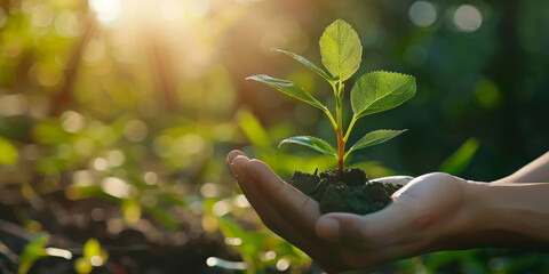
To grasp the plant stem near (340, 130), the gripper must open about 0.005 m.
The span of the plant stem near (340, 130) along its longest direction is 0.068 m.
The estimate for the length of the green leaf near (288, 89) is 0.059 m.
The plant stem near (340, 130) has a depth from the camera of 0.609 m.
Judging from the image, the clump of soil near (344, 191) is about 0.071 m long.
